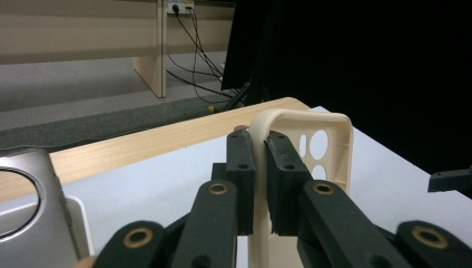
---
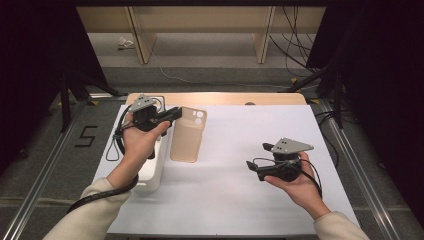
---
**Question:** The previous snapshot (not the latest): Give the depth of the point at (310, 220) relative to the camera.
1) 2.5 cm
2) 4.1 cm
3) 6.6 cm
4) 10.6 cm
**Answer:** 3

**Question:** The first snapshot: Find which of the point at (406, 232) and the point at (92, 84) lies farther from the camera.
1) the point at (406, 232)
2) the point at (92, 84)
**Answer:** 2

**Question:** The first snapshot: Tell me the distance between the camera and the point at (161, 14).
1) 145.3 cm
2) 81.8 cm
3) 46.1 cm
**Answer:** 1

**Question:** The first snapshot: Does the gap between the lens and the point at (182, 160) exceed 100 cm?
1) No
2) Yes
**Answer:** 1

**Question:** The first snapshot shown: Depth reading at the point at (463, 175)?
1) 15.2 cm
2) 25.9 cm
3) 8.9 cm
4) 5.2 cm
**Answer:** 2

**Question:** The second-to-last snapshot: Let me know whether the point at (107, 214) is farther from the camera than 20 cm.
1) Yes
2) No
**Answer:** 1

